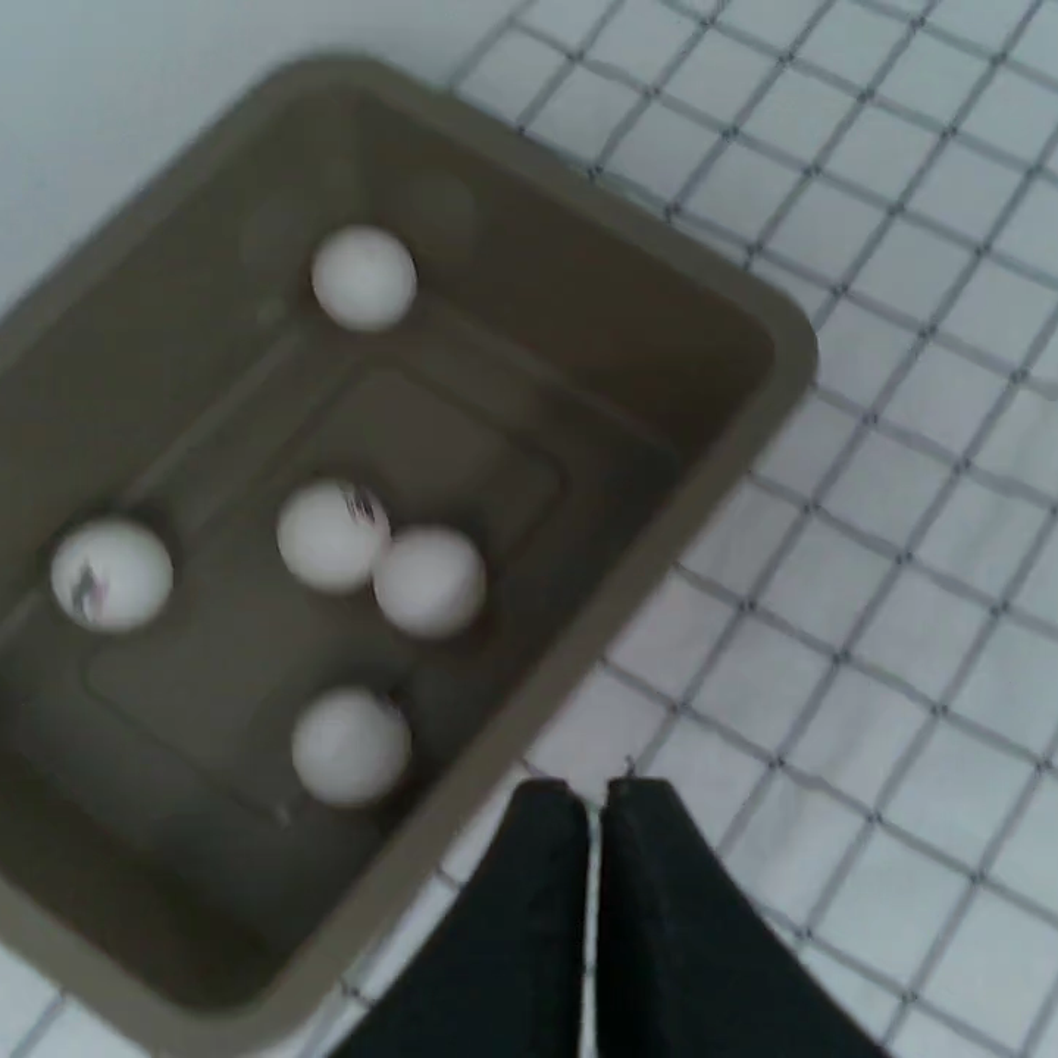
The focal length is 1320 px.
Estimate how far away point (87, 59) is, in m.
0.399
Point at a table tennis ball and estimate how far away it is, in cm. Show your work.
Position in the image: (363, 274)
Edges: (312, 279), (416, 279)
Size in pixels = 416 - 312 = 104 px
Real size: about 3.9 cm
Depth = focal length * real size / size in pixels = 1320 * 3.9 / 104 = 49.5 cm
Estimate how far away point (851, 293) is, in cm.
54.7
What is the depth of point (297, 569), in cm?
47.2
